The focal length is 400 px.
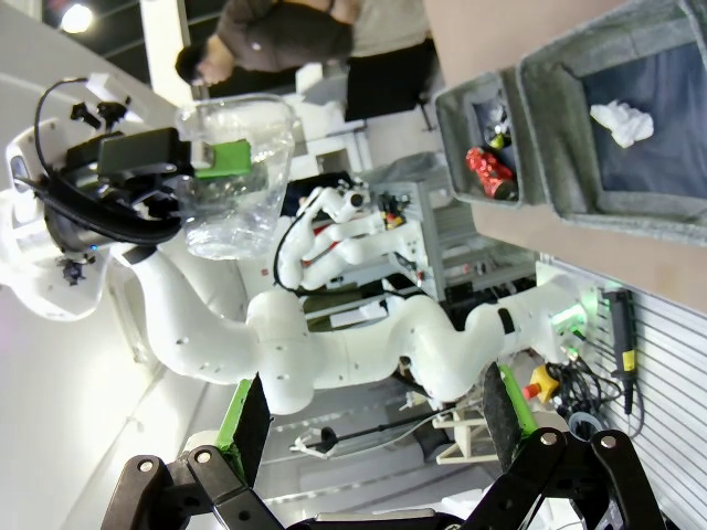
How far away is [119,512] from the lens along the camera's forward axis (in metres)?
0.073

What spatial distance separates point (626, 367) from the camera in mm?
624

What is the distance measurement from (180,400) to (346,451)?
2020 millimetres

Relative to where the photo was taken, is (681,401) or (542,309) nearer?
(681,401)

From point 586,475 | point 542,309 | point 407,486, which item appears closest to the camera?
point 586,475

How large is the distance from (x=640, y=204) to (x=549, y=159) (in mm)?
134

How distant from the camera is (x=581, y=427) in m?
0.806

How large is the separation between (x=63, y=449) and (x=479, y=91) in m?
2.038

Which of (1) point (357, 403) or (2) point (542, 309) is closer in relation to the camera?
(2) point (542, 309)

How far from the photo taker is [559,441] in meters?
0.093

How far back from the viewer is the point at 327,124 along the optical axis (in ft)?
16.934

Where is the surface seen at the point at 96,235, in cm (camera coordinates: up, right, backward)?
(3.1, -20.5, -28.1)

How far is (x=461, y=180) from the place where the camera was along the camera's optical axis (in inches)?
32.34

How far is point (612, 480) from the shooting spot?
0.073 meters

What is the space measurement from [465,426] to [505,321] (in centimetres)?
170.2

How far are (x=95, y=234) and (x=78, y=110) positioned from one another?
11.0 cm

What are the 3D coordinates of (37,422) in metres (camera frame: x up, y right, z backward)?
(-0.635, -1.344, -1.266)

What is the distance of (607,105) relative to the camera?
36.6cm

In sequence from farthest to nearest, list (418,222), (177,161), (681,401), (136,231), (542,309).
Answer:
(418,222)
(542,309)
(681,401)
(136,231)
(177,161)

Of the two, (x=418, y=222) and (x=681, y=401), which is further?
(x=418, y=222)

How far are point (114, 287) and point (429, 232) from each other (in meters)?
1.847

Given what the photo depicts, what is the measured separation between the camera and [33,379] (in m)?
1.332

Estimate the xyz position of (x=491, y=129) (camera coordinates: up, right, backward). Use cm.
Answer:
(25.4, 24.6, -64.8)
